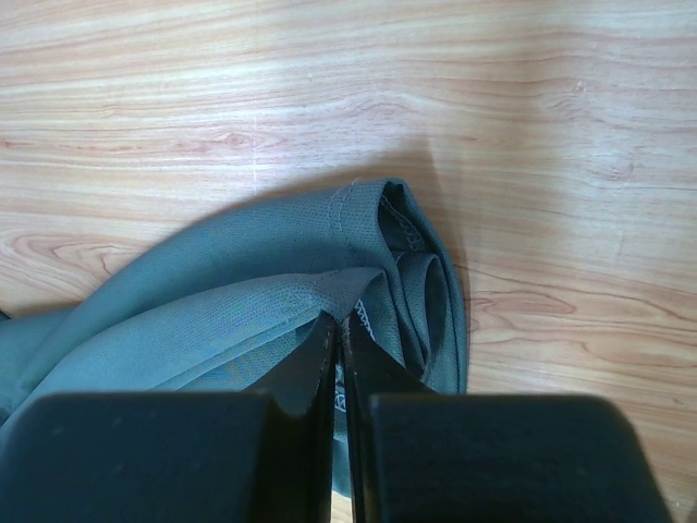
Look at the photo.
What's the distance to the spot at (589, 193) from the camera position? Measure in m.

I'd estimate 0.137 meters.

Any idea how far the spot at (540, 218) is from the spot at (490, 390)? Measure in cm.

Estimated: 9.0 centimeters.

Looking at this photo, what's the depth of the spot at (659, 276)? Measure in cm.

I'd say 14.3 centimeters.

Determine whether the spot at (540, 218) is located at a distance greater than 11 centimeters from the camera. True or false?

True.

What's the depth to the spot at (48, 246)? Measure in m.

The depth is 0.258 meters.

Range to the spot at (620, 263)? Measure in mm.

The camera is 145 millimeters from the spot at (620, 263).

